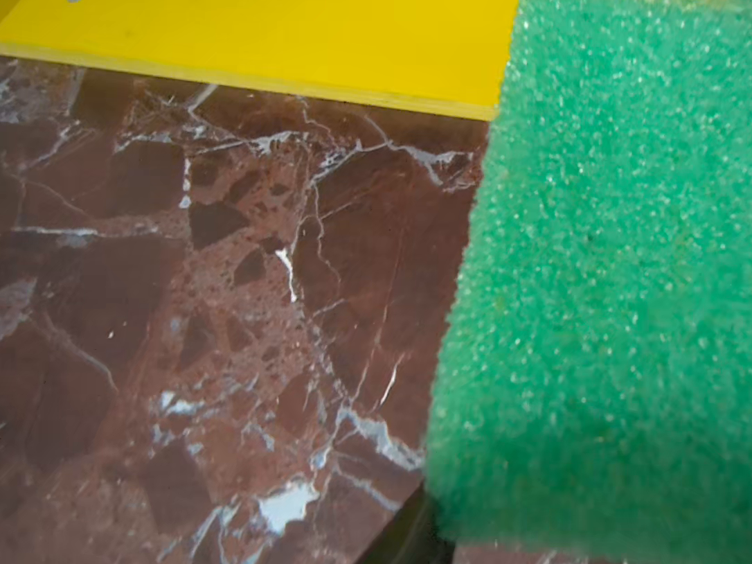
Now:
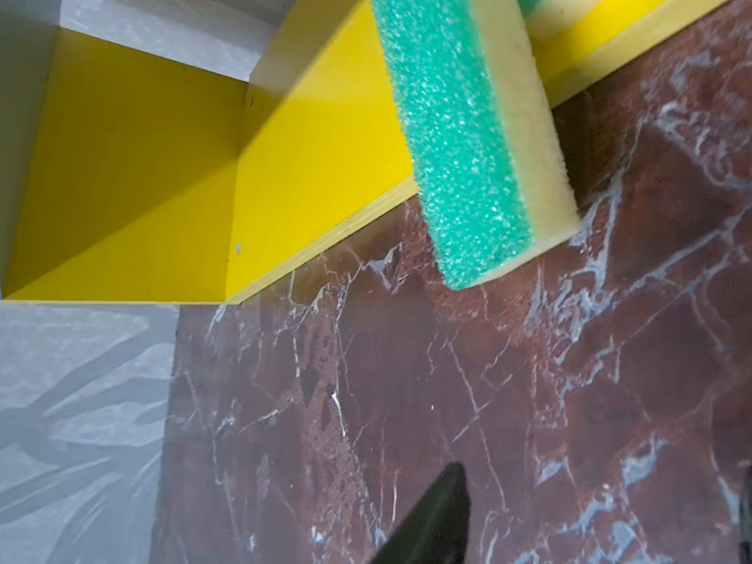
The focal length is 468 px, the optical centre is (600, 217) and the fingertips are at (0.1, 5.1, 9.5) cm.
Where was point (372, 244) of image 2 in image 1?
[415, 132]
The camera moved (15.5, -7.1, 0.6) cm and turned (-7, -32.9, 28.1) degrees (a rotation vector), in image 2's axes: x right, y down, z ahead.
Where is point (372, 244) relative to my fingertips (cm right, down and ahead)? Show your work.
In image 1: (415, 132)
Lens distortion: small
Without the rotation = (415, 132) rotated by (7, 32.9, -28.1) degrees = (652, 110)
Disparity in x = 652 - 372 = 280 px
Pixels from centre = 652 - 600 = 52 px
Depth = (focal length × move right - pixels from centre × move ahead) / disparity = (468 × 15.5 - 52 × 0.6) / 280 = (7254 - 31.2) / 280 = 7222.8 / 280 = 25.8 cm
Right of the camera = (x - centre x) × depth / focal length = (372 - 600) × 25.8 / 468 = -12.6 cm
Down from the camera = (y - centre y) × depth / focal length = (244 - 217) × 25.8 / 468 = 1.5 cm
Offset = (right, down, depth) - fingertips = (-12.6, 1.5, 25.8) - (0.1, 5.1, 9.5) = (-12.7, -3.6, 16.3) cm
Between the fingers? no
